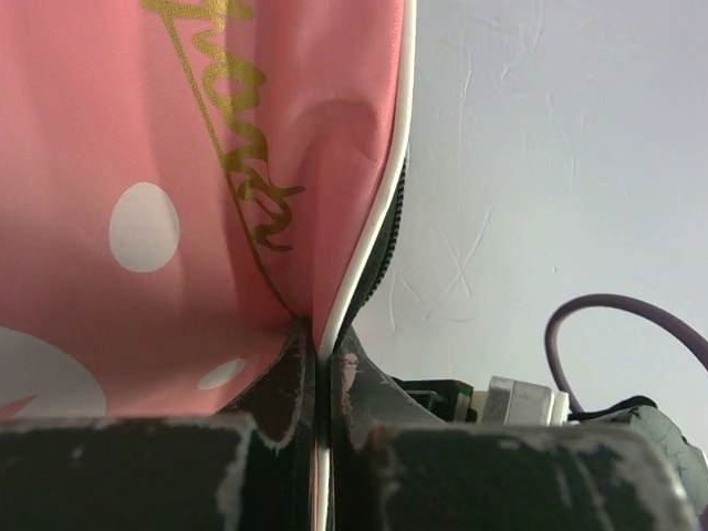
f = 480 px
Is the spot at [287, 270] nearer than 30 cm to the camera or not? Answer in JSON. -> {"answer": true}
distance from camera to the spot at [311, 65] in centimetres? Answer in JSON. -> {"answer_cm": 12.4}
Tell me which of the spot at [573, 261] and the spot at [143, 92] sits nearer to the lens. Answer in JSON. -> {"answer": "spot at [143, 92]"}
